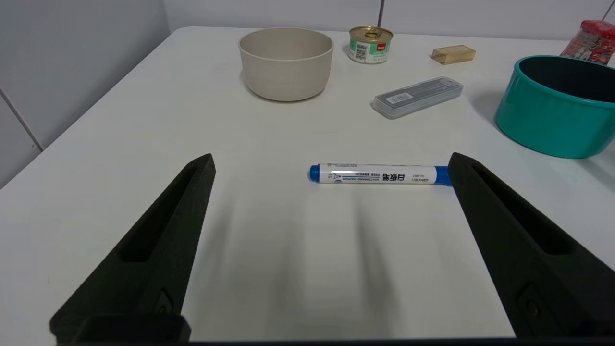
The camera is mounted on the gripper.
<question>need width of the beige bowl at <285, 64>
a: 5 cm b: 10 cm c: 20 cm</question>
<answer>b</answer>
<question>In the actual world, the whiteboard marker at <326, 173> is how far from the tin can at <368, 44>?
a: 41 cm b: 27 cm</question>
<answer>b</answer>
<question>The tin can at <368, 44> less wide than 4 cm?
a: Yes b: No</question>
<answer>b</answer>
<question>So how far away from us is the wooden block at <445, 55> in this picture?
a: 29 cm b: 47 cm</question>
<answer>b</answer>
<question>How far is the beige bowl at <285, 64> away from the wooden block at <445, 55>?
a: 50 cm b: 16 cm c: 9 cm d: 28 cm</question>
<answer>d</answer>
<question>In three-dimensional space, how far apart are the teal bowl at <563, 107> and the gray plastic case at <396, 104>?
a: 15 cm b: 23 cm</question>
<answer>a</answer>
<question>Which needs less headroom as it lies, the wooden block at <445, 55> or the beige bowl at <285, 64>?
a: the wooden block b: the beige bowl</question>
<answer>a</answer>
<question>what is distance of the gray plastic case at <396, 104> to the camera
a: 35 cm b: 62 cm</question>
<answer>a</answer>
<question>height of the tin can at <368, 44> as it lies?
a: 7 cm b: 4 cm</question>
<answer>b</answer>
